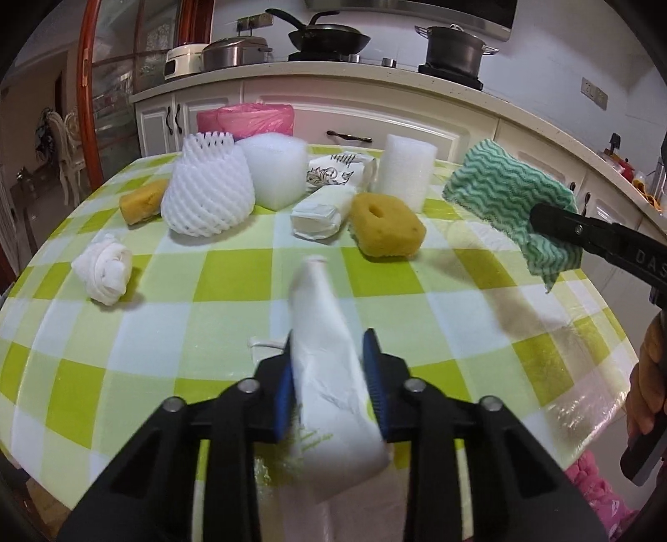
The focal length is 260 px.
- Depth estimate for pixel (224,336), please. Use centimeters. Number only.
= 14
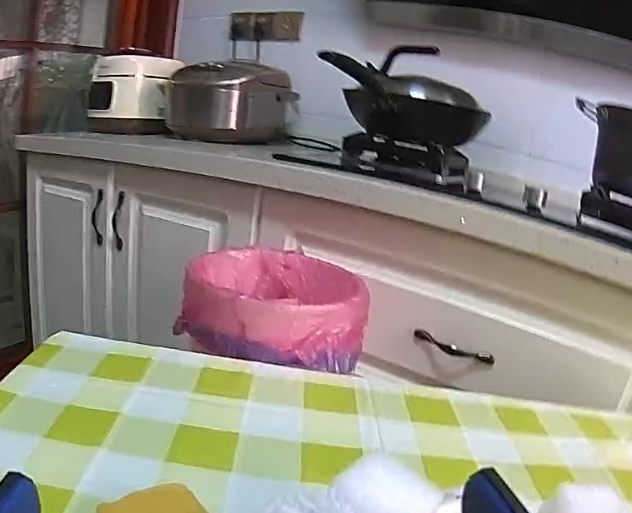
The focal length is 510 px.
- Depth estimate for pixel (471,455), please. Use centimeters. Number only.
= 46
